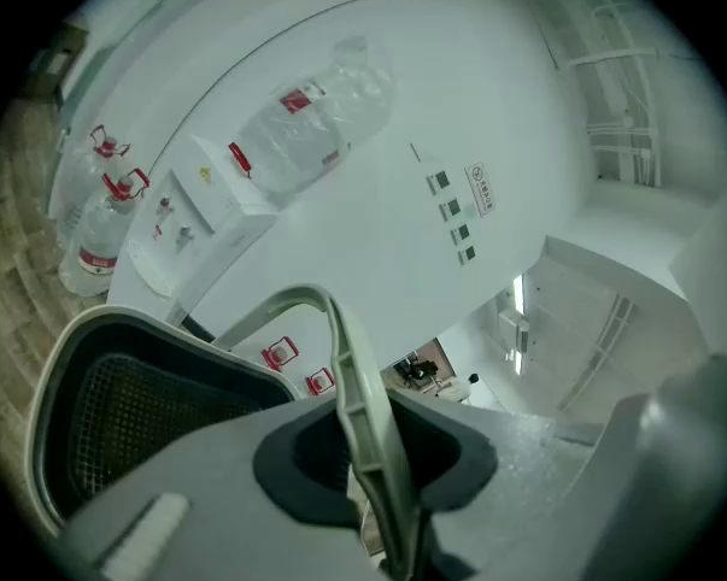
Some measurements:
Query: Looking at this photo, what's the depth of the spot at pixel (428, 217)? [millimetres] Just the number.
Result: 729
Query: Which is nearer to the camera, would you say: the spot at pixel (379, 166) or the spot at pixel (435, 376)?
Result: spot at pixel (379, 166)
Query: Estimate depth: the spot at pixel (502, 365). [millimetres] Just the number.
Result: 4113
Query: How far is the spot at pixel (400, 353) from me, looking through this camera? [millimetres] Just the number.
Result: 1040
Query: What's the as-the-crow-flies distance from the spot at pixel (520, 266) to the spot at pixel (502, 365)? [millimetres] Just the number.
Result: 4865
